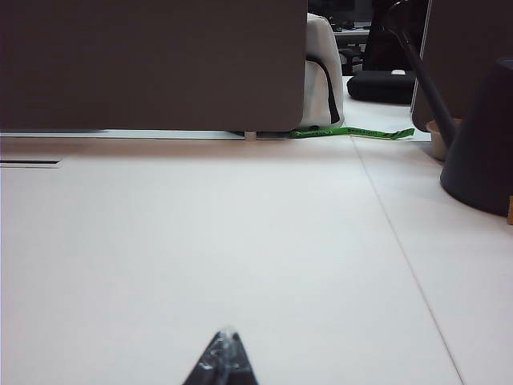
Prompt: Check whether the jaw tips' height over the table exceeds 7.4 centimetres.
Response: Yes.

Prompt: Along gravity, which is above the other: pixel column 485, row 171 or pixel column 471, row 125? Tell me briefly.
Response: Pixel column 471, row 125 is higher.

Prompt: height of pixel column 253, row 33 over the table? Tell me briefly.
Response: It's 20 centimetres up.

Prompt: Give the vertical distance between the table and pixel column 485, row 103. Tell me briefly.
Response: It's 13 centimetres up.

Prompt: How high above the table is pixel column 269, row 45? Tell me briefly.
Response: Its height is 18 centimetres.

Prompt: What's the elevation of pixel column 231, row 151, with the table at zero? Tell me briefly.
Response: It's 0 centimetres up.

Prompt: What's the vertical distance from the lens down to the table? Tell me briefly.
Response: The camera is at 24 centimetres.

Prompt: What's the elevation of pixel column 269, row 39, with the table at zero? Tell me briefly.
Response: Its height is 19 centimetres.

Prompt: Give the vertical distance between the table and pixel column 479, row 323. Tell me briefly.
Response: Its height is 0 centimetres.

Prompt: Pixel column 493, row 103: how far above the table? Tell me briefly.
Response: It's 13 centimetres up.

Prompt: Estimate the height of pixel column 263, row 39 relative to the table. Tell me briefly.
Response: It's 19 centimetres up.

